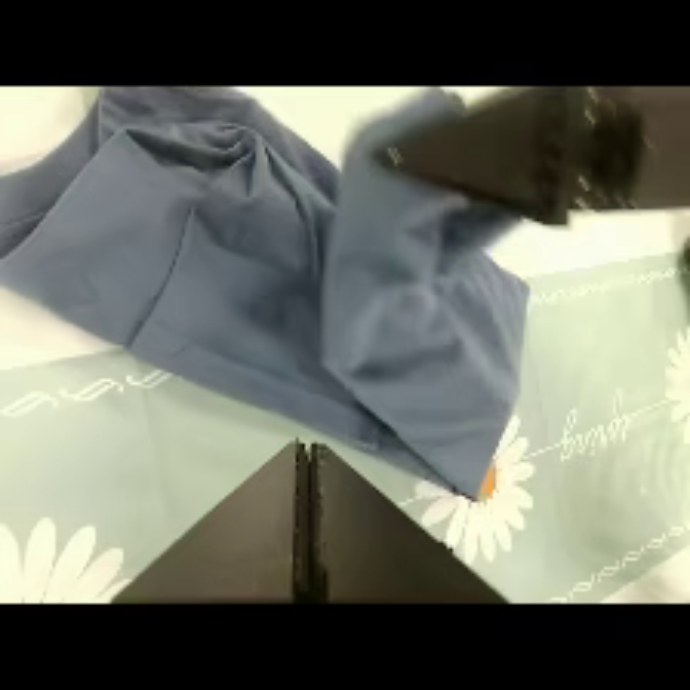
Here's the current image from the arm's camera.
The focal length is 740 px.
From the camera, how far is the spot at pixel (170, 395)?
0.404 m.

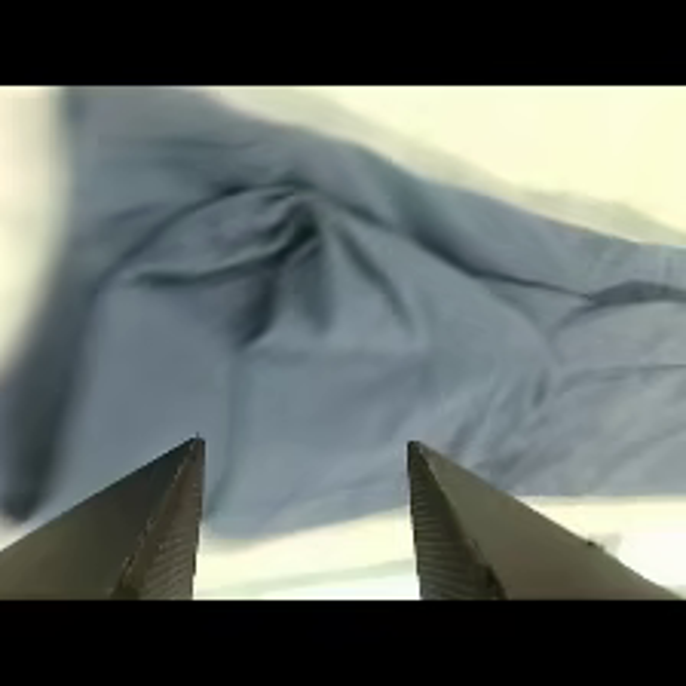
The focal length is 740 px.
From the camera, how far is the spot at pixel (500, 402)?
0.399 m.

